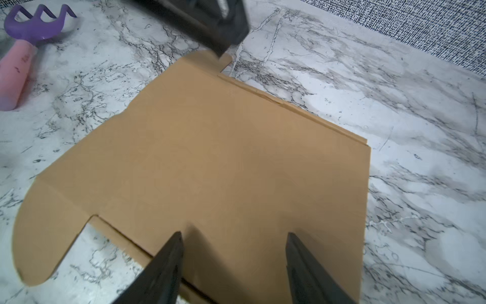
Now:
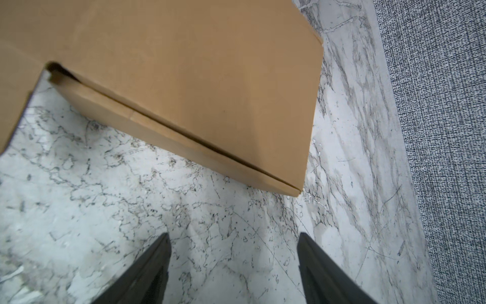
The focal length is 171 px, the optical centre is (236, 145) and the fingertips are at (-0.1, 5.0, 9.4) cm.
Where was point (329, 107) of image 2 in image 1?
[322, 112]
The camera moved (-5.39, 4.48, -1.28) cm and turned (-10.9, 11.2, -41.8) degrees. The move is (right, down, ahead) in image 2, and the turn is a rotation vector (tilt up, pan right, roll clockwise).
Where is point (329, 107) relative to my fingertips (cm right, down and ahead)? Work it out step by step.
Same point in image 1: (322, 112)
Lens distortion: small
With the camera's turn undone = (322, 112) rotated by (10.9, -11.2, 41.8) degrees = (298, 136)
Disparity in x = 298 - 329 = -31 px
Pixels from centre = 298 - 236 = 62 px
Depth = (focal length × move right - pixels from centre × move ahead) / disparity = (171 × (-5.39) - 62 × (-1.28)) / (-31) = (-921.69 - (-79.36)) / (-31) = -842.33 / (-31) = 27.2 cm
Right of the camera ≈ 14.9 cm
Down from the camera ≈ -5.7 cm
From the fingertips = (right, down, depth) - fingertips = (14.9, -5.7, 27.2) - (-0.1, 5.0, 9.4) = (15.0, -10.7, 17.8) cm
Is that point where the fingertips would close? no
